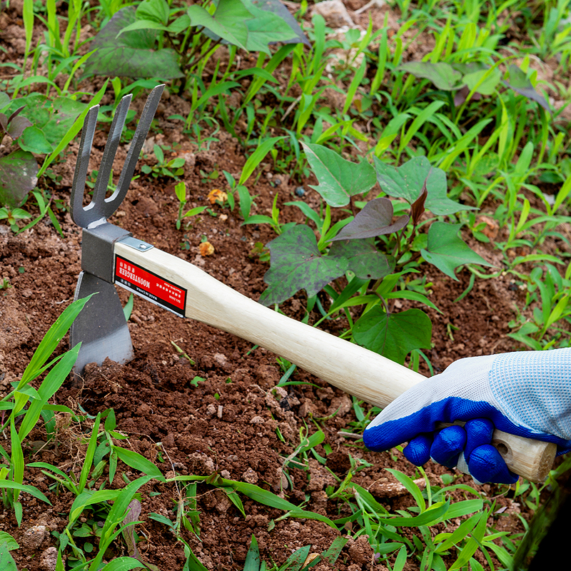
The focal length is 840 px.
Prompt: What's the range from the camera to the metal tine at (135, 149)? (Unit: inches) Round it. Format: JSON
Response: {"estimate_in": 24}

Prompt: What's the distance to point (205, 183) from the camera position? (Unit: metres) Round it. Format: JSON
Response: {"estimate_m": 0.78}

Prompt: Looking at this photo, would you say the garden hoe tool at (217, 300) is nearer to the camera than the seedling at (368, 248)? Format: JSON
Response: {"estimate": true}

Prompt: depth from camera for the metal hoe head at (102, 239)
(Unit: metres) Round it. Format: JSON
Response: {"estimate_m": 0.59}

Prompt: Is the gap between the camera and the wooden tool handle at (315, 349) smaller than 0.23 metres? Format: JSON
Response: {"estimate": false}

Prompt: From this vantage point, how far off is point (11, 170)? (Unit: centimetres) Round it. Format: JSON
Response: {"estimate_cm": 67}

